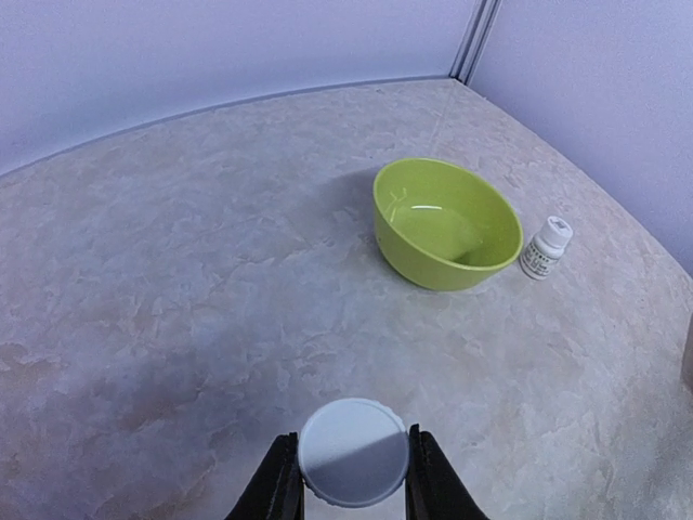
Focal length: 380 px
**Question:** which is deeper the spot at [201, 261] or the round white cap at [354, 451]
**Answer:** the spot at [201, 261]

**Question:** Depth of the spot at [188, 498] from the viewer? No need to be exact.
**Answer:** Estimated at 15 centimetres.

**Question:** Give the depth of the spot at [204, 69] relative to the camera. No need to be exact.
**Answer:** Maybe 37 centimetres.

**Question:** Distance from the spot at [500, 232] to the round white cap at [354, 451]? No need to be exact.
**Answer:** 23 centimetres or so.

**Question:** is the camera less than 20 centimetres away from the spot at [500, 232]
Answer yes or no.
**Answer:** no

